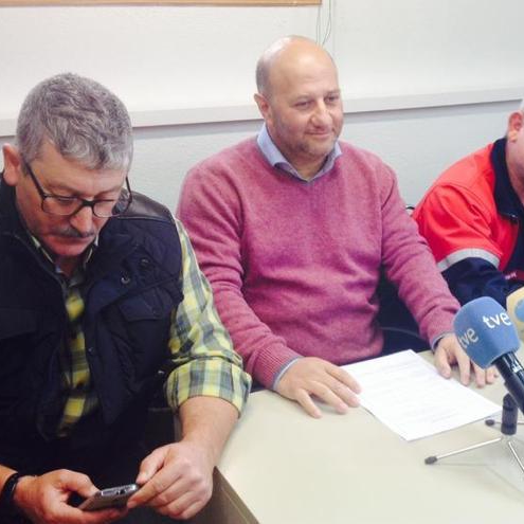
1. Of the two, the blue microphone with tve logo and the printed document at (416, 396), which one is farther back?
the printed document
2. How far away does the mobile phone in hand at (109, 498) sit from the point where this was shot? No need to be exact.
1.6 m or so.
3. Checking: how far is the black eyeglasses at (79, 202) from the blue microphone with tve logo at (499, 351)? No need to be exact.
0.6 m or so.
